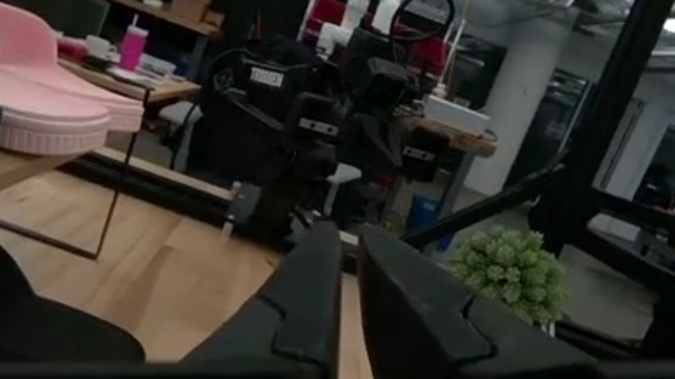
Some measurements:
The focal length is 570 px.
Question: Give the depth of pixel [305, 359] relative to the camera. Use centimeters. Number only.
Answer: 6.0

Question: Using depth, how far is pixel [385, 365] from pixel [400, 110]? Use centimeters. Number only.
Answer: 57.8

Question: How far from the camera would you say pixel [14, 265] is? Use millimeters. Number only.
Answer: 425

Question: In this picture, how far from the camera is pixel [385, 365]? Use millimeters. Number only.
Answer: 89

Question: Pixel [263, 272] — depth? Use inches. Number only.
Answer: 26.9

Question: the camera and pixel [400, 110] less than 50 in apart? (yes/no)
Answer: Yes.

